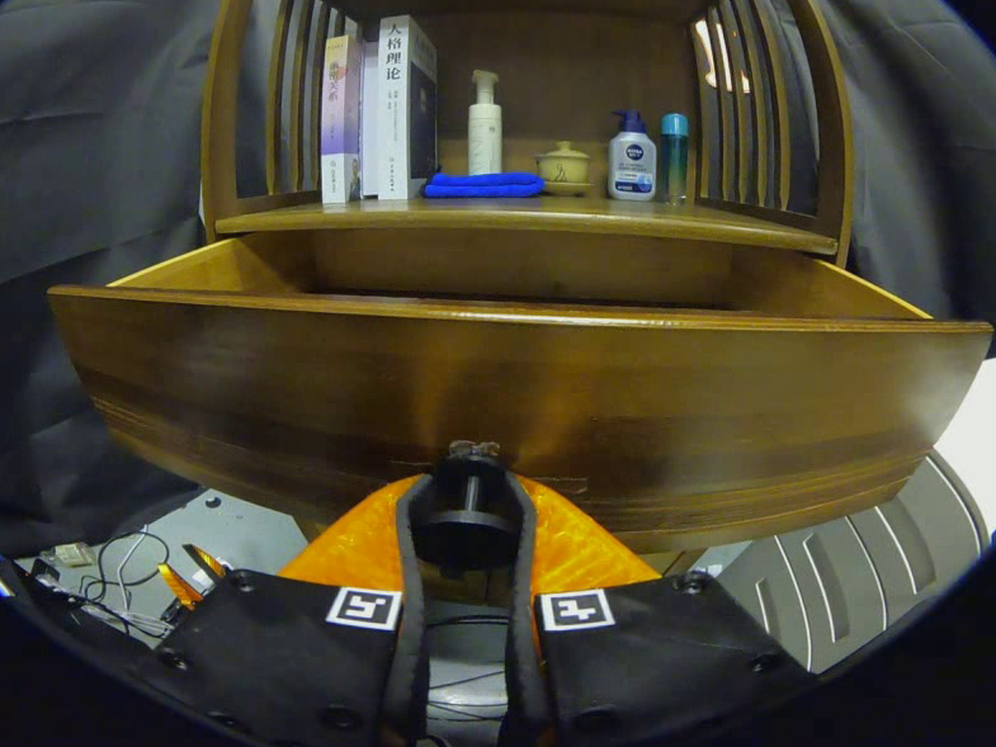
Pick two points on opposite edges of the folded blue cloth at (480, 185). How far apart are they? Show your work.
Physical size: about 13.3 cm
Opposite edges: (425, 185), (543, 185)
Size in the image = 543 - 425 = 118 px
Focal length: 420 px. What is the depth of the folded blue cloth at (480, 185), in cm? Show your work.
Depth = focal length * physical size / size in the image = 420 * 13.3 / 118 = 47.3 cm
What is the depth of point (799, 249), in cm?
24.4
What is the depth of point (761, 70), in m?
0.289
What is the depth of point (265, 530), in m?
0.750
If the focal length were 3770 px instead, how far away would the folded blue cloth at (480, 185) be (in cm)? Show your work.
Depth = focal length * physical size / size in the image = 3770 * 13.3 / 118 = 424.9 cm
